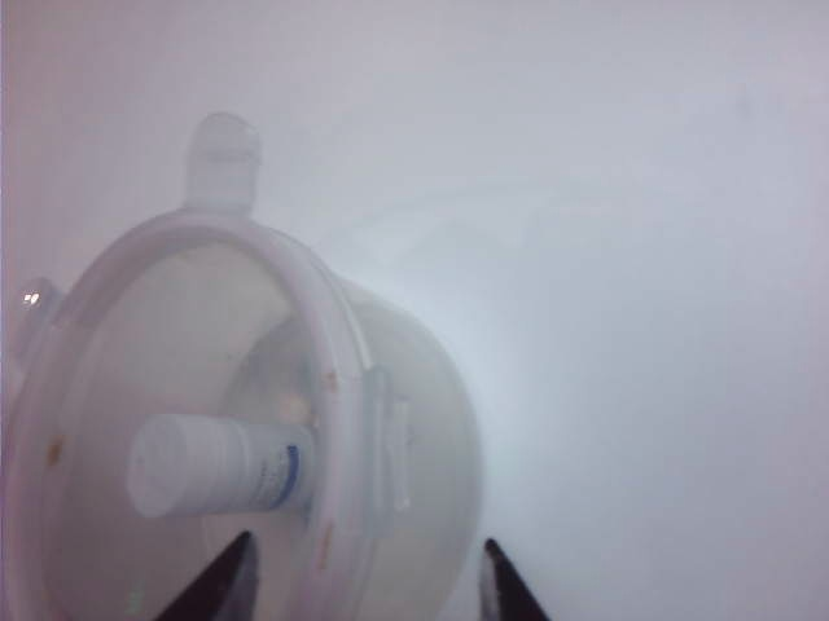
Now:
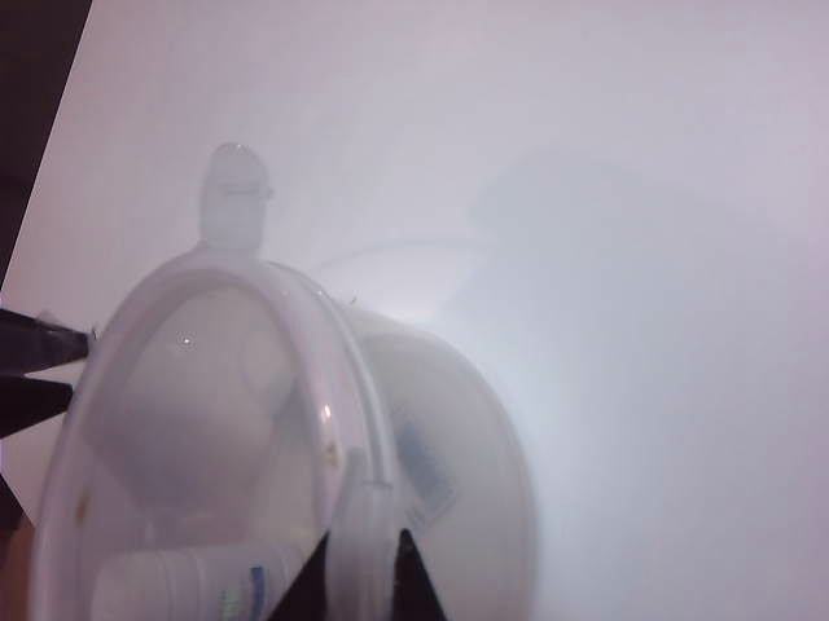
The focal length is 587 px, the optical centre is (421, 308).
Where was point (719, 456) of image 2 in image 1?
[642, 384]
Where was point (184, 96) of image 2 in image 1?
[141, 62]
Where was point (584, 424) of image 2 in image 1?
[535, 364]
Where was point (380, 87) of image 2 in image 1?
[353, 69]
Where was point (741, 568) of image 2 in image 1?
[656, 469]
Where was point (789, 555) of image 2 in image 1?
[693, 456]
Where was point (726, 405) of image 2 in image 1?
[648, 344]
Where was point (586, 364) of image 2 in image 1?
[538, 315]
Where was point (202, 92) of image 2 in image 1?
[162, 60]
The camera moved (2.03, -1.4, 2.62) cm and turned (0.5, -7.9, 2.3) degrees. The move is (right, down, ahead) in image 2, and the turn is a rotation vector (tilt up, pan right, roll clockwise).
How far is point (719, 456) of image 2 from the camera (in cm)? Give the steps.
In image 1: (642, 384)
Lens distortion: small
Without the rotation = (642, 384) rotated by (-0.5, 7.9, -2.3) degrees = (744, 383)
Shift in y = 383 - 456 = -73 px
Pixels from centre = 383 - 308 = 75 px
Depth = (focal length · move down - pixels from centre · move ahead) / shift = (587 · (-1.4) - 75 · 2.62) / (-73) = (-821.8 - 196.5) / (-73) = -1018.3 / (-73) = 13.9 cm
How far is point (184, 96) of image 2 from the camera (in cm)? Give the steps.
In image 1: (141, 62)
Lens distortion: small
Without the rotation = (141, 62) rotated by (-0.5, 7.9, -2.3) degrees = (227, 90)
Shift in x = 227 - 184 = 43 px
Pixels from centre = 227 - 421 = -194 px
Depth = (focal length · move right - pixels from centre · move ahead) / shift = (587 · 2.03 - (-194) · 2.62) / 43 = (1191.61 - (-508.28)) / 43 = 1699.89 / 43 = 39.5 cm
